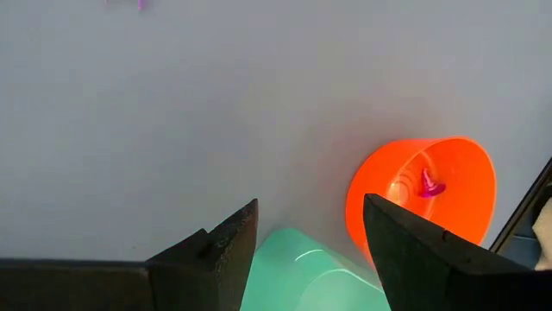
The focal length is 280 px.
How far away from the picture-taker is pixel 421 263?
69 mm

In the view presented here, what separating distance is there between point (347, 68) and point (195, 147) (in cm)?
11.3

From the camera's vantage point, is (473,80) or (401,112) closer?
(401,112)

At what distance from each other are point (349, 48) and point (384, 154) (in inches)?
3.04

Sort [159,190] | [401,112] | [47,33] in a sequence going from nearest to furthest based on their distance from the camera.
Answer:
1. [47,33]
2. [159,190]
3. [401,112]

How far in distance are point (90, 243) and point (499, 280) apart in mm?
182

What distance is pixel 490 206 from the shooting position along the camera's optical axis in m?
0.215

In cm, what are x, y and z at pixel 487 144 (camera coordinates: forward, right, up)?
(26.7, 20.2, 1.3)

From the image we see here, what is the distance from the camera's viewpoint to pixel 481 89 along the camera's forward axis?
245mm

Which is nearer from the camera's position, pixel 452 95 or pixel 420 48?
pixel 420 48

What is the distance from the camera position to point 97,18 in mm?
133

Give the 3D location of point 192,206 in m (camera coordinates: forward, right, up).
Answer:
(0.173, -0.053, -0.030)

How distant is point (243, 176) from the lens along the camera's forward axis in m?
0.181

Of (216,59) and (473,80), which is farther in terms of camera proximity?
(473,80)

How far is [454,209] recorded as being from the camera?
0.770ft

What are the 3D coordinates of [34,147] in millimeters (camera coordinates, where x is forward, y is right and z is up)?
(136, -120, 5)

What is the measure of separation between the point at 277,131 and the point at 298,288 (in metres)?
0.093

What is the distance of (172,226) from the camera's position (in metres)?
0.171

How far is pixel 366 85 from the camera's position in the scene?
199mm

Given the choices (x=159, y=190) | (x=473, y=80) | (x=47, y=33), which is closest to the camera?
(x=47, y=33)

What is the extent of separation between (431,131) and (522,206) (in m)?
0.185

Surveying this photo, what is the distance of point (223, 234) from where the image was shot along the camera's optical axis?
0.070m

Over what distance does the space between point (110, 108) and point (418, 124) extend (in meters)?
0.218
